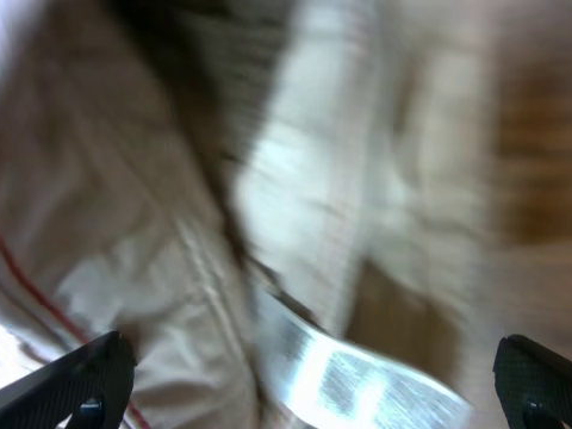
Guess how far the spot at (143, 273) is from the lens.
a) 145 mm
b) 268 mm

a

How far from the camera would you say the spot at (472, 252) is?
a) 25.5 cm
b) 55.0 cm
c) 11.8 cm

c

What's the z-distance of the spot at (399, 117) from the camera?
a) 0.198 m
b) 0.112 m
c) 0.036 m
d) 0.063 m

b

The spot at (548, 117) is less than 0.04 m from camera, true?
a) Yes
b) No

b

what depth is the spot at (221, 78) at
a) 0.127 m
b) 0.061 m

a

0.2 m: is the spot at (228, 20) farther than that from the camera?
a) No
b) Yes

a

